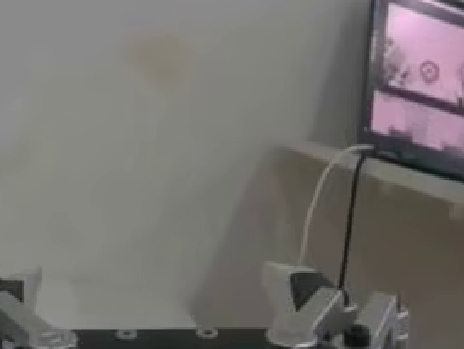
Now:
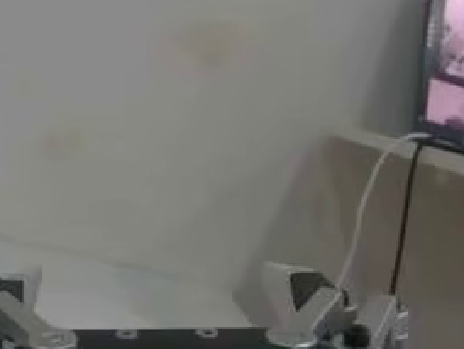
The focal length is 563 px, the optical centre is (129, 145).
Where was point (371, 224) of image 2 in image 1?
[321, 233]
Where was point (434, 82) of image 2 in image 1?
[377, 94]
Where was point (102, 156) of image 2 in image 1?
[54, 172]
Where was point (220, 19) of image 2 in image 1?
[170, 33]
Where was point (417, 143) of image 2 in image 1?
[360, 155]
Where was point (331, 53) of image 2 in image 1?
[279, 66]
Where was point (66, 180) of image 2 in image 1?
[18, 196]
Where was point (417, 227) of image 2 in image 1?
[364, 236]
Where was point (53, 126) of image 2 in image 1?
[3, 142]
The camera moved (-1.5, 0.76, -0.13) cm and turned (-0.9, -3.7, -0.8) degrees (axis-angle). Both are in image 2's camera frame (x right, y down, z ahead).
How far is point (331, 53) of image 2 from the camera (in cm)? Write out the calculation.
In image 1: (279, 66)
Lens distortion: small
With the camera's turn undone = (279, 66) rotated by (0.9, 3.7, 0.8) degrees = (320, 58)
Parallax in x = 320 - 331 = -11 px
Pixels from centre = 320 - 129 = 191 px
Depth = (focal length · move right - pixels from centre · move ahead) / parallax = (563 · (-1.5) - 191 · (-0.13)) / (-11) = (-844.5 - (-24.83)) / (-11) = -819.67 / (-11) = 74.5 cm
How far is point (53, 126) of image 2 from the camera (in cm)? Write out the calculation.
In image 1: (3, 142)
Lens distortion: small
With the camera's turn undone = (3, 142) rotated by (0.9, 3.7, 0.8) degrees = (41, 132)
Parallax in x = 41 - 53 = -12 px
Pixels from centre = 41 - 129 = -88 px
Depth = (focal length · move right - pixels from centre · move ahead) / parallax = (563 · (-1.5) - (-88) · (-0.13)) / (-12) = (-844.5 - 11.44) / (-12) = -855.94 / (-12) = 71.3 cm
